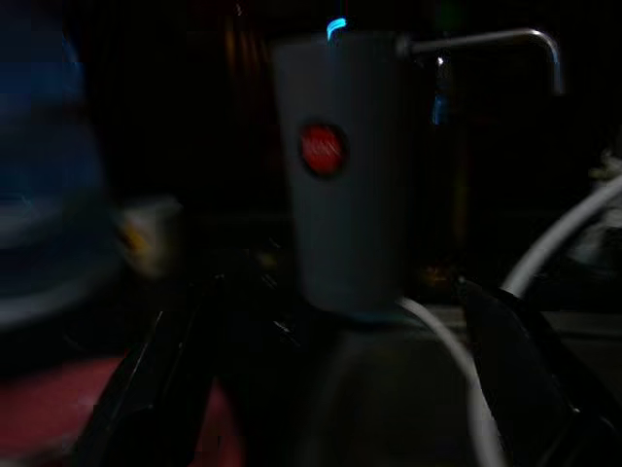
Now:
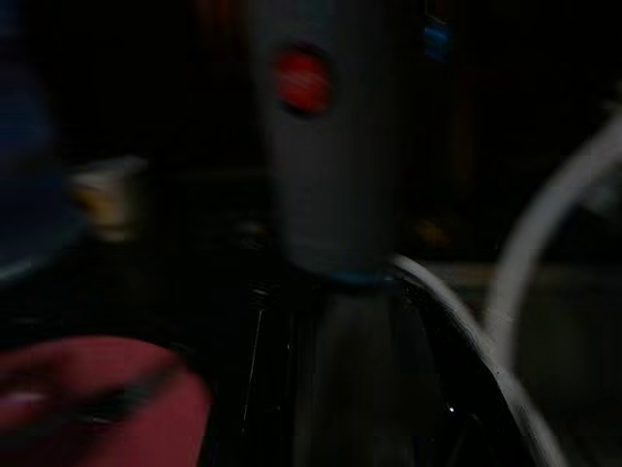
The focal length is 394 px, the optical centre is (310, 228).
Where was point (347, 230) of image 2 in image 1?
[356, 274]
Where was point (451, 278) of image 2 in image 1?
[449, 319]
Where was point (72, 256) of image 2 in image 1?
[111, 286]
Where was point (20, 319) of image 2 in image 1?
[70, 342]
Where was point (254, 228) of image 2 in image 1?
[273, 266]
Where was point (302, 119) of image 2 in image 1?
[320, 180]
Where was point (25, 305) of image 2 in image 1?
[74, 330]
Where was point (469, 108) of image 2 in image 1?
[467, 169]
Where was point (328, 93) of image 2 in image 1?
[343, 161]
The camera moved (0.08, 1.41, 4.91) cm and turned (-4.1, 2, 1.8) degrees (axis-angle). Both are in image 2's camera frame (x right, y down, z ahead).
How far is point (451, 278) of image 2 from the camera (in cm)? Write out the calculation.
Match in image 1: (449, 319)
Lens distortion: small
With the camera's turn undone = (449, 319) rotated by (4.1, -2, -1.8) degrees = (434, 285)
Parallax in x = 434 − 451 = -17 px
Pixels from centre = 434 − 310 = 124 px
Depth = (focal length × move right − pixels from centre × move ahead) ÷ parallax = (394 × 0.08 − 124 × 4.91) ÷ (-17) = (31.52 − 608.84) ÷ (-17) = -577.32 ÷ (-17) = 34.0 cm
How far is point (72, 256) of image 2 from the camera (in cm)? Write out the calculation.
Match in image 1: (111, 286)
Lens distortion: small
With the camera's turn undone = (111, 286) rotated by (4.1, -2, -1.8) degrees = (97, 265)
Parallax in x = 97 − 72 = 25 px
Pixels from centre = 97 − 310 = -213 px
Depth = (focal length × move right − pixels from centre × move ahead) ÷ parallax = (394 × 0.08 − (-213) × 4.91) ÷ 25 = (31.52 − (-1045.83)) ÷ 25 = 1077.35 ÷ 25 = 43.1 cm
